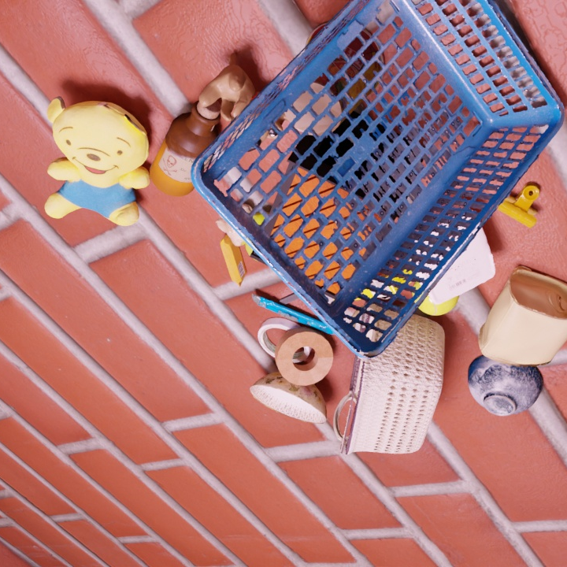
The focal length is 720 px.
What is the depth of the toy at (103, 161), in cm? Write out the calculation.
Endpoints: (111, 102), (111, 221)
Real size ~ 17.2 cm
Size in pixels = 221 - 102 = 119 px
Depth = focal length * real size / size in pixels = 720 * 17.2 / 119 = 104.1 cm
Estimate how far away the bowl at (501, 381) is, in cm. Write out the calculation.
Endpoints: (468, 385), (543, 385)
Real size ~ 11.5 cm
Size in pixels = 543 - 468 = 75 px
Depth = focal length * real size / size in pixels = 720 * 11.5 / 75 = 110.4 cm
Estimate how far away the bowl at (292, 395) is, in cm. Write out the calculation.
Endpoints: (249, 388), (325, 416)
Real size ~ 14.3 cm
Size in pixels = sqrt((325 - 249)**2 + (416 - 388)**2) = 81 px
Depth = focal length * real size / size in pixels = 720 * 14.3 / 81 = 127.1 cm
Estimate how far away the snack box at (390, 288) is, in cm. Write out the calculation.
Endpoints: (361, 291), (412, 273)
Real size ~ 7.4 cm
Size in pixels = sqrt((412 - 361)**2 + (291 - 273)**2) = 54 px
Depth = focal length * real size / size in pixels = 720 * 7.4 / 54 = 98.7 cm
